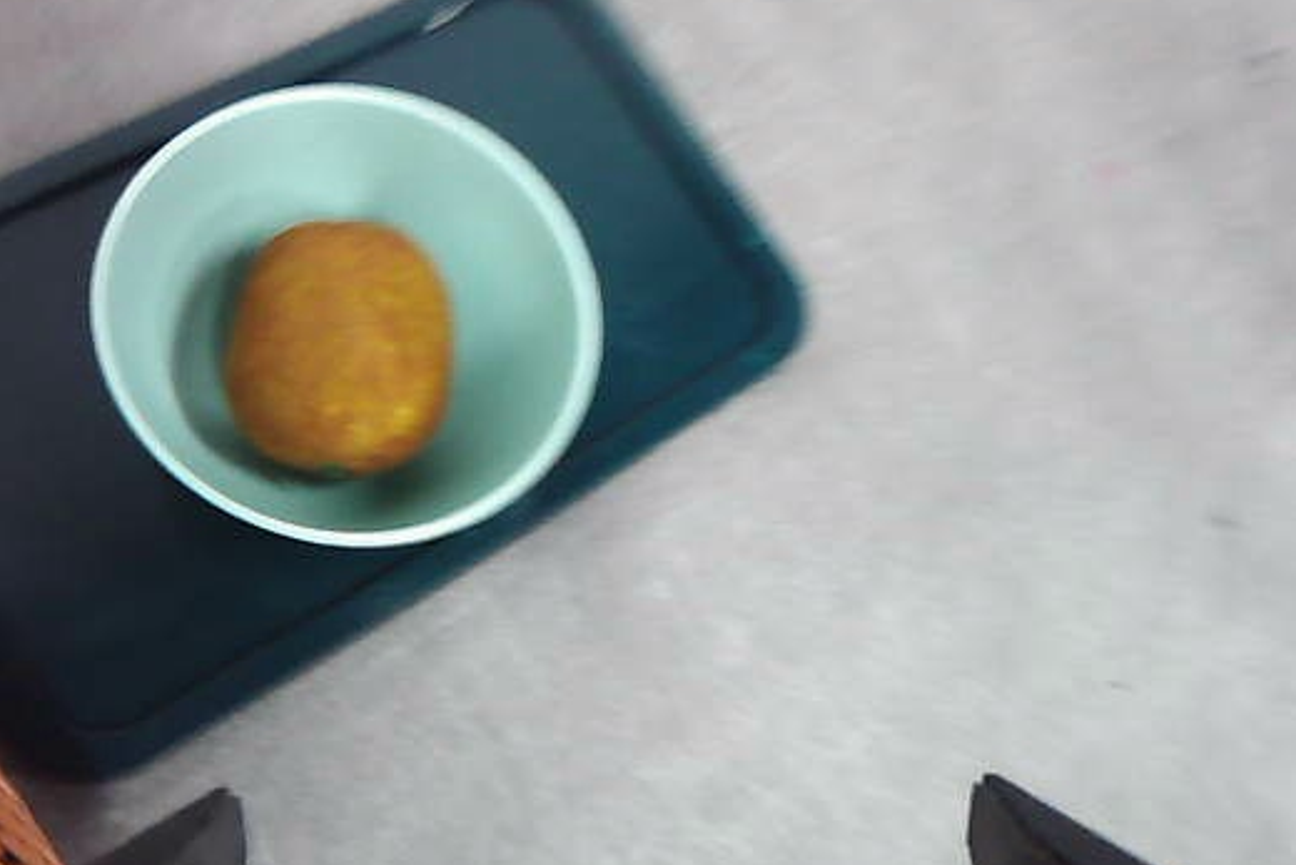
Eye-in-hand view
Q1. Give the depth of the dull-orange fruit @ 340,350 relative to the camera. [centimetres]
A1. 29.0 cm

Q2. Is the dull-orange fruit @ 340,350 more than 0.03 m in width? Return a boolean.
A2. True

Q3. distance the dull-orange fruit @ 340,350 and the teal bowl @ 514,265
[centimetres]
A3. 5.8 cm

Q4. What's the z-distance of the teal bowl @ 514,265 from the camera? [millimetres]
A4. 317 mm

